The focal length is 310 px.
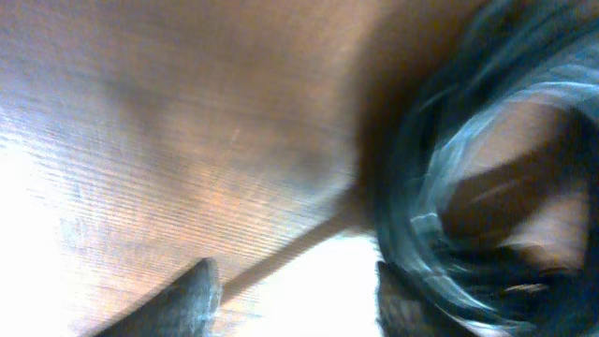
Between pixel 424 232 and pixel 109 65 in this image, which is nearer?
pixel 109 65

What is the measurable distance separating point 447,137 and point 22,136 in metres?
0.141

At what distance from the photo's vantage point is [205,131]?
103mm

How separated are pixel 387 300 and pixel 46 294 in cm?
12.7

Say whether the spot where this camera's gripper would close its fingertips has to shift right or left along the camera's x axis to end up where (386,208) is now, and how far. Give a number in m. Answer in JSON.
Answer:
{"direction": "right", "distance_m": 0.033}

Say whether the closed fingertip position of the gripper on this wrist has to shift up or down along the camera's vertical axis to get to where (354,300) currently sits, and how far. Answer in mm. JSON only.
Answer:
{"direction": "down", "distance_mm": 25}

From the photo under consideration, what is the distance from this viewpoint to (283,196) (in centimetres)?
11.4

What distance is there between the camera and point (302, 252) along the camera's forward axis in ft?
0.405

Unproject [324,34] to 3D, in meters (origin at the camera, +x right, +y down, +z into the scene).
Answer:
(0.008, -0.043, 0.097)

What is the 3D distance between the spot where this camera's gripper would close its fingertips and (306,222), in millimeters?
27

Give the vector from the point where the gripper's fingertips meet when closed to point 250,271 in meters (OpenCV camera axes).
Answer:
(-0.019, 0.008, 0.028)

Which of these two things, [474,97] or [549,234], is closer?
[474,97]

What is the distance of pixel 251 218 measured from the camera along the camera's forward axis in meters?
0.116

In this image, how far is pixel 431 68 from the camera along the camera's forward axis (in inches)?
4.14

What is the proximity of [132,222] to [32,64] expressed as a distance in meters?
0.058

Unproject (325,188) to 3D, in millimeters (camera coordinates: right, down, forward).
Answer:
(9, 7, 115)

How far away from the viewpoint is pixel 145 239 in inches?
4.45

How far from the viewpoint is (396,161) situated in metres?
0.110

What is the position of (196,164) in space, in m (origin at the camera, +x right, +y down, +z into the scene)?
(-0.036, -0.002, 0.106)

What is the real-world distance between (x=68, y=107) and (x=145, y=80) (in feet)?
0.085

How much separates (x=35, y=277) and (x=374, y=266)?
0.132m

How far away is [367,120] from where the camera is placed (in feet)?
0.355

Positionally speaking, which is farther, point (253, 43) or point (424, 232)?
point (424, 232)

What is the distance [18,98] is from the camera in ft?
0.303

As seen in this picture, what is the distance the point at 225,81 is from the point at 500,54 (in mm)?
91
